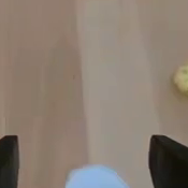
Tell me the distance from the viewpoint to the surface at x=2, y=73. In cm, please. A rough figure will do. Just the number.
21

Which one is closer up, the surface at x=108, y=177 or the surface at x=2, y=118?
surface at x=108, y=177

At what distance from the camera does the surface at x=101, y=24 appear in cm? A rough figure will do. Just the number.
25

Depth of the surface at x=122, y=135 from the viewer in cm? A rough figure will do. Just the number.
21

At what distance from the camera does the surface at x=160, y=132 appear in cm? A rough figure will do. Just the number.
22

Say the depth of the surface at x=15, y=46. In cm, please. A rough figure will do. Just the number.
22

